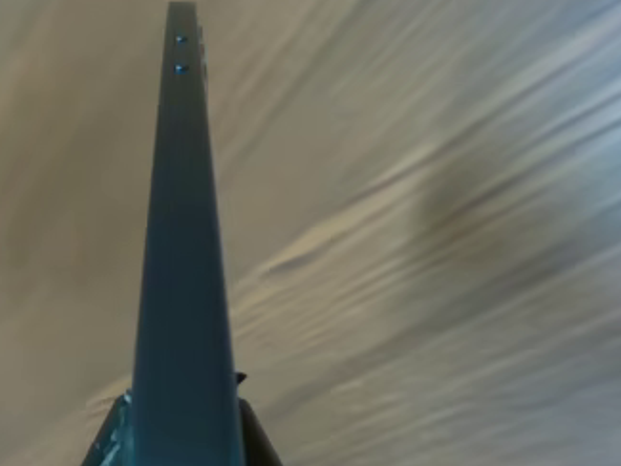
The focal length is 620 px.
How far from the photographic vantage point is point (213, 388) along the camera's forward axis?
2.80 inches

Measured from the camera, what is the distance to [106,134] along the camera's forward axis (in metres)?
0.487

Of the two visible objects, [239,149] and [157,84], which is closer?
[239,149]

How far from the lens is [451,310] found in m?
0.305

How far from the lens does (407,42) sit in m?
0.326

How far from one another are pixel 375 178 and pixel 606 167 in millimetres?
105

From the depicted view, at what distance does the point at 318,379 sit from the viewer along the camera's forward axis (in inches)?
13.67

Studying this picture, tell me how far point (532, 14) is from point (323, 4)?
0.390 ft

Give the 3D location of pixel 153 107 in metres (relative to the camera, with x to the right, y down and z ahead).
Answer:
(-0.118, -0.094, 0.450)

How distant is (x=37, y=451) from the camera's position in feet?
1.702

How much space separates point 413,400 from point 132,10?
1.181 feet

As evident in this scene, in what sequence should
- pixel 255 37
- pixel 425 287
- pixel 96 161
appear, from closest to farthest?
pixel 425 287 < pixel 255 37 < pixel 96 161

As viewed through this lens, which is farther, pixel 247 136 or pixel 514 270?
pixel 247 136

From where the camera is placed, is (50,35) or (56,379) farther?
(50,35)

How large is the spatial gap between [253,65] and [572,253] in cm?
21.6

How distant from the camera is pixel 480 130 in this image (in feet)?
0.988

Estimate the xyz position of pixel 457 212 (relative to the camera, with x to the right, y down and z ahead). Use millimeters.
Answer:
(67, -10, 305)

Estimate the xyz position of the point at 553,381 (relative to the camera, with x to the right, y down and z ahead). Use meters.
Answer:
(0.097, 0.060, 0.278)

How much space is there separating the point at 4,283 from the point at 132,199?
0.220 metres

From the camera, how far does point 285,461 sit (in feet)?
1.173

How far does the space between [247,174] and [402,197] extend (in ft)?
0.356

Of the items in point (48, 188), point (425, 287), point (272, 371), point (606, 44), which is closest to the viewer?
point (606, 44)

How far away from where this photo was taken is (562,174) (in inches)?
11.00
